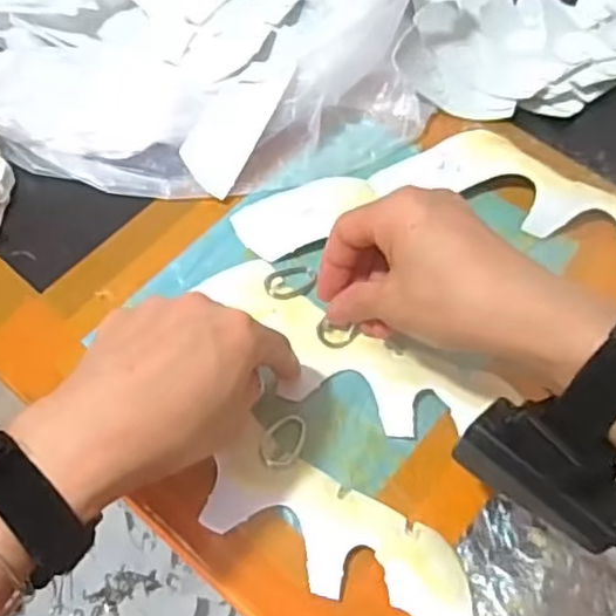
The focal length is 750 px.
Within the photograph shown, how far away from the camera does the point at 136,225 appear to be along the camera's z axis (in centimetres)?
45.6

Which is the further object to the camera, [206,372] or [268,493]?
[268,493]

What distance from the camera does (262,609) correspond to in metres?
0.35

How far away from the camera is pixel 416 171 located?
48.5cm

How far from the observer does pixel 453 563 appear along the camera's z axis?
1.193ft

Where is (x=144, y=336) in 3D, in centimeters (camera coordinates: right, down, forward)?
(-7.1, 1.2, 31.1)

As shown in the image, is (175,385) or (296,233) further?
(296,233)

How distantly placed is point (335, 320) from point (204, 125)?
0.488ft

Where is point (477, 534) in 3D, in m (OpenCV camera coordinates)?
(0.079, 0.111, 0.380)

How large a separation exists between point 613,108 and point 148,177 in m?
0.31

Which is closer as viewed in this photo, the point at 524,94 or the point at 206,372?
the point at 206,372

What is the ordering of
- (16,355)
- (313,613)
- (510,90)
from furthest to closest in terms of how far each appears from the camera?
(510,90) → (16,355) → (313,613)

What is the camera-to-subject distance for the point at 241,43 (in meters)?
0.53

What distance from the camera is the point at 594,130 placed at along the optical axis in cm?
52.9

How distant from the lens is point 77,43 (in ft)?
1.66

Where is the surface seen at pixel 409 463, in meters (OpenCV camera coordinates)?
(0.048, 0.080, 0.395)

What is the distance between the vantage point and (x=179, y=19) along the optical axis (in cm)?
53.1

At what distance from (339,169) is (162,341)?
0.22 m

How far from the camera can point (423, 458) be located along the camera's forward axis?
1.301 feet

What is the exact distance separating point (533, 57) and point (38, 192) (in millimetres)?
339

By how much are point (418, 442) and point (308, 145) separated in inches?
8.08

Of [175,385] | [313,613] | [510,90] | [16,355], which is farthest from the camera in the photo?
[510,90]

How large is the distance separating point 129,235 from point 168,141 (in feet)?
0.23
